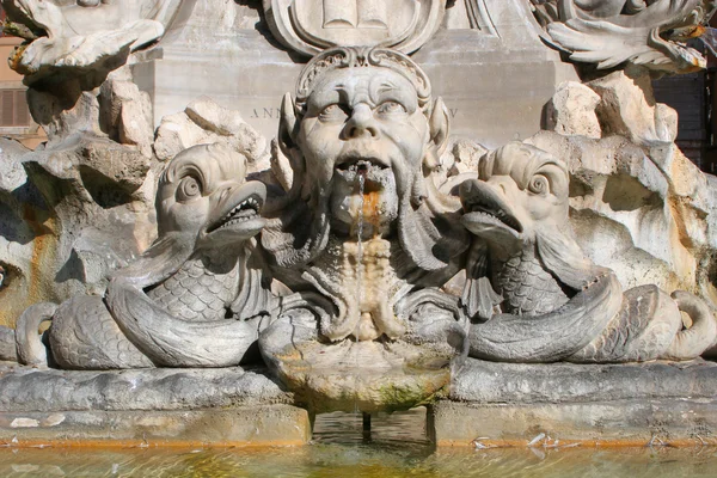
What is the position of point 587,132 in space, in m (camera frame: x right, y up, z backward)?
(1.26, 0.59, -6.62)

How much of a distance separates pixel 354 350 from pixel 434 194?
93 cm

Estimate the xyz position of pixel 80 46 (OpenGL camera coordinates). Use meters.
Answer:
(-1.52, 1.05, -6.59)

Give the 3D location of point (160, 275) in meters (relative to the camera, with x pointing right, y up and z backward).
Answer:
(-0.92, -0.17, -5.62)

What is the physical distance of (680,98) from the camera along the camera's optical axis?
52.1 ft

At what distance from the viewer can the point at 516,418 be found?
509 centimetres

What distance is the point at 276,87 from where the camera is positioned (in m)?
6.85

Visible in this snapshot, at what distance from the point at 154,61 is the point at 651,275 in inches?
117

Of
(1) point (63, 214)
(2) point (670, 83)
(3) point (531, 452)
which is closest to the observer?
(3) point (531, 452)

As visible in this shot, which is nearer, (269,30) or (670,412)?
(670,412)

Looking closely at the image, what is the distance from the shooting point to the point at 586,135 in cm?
650

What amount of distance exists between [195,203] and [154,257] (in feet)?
1.12

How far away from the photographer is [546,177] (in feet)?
18.5

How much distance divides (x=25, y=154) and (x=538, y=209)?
265 centimetres

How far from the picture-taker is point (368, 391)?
4.94 meters

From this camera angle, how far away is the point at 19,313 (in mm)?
6531

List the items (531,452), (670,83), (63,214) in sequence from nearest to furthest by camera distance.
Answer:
1. (531,452)
2. (63,214)
3. (670,83)

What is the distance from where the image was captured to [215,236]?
5.47 m

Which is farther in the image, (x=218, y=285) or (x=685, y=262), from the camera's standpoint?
(x=685, y=262)

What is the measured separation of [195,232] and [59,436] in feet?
3.60

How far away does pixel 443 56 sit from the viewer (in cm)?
689

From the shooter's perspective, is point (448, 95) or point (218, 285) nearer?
point (218, 285)

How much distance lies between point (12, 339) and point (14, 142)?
1.44 meters
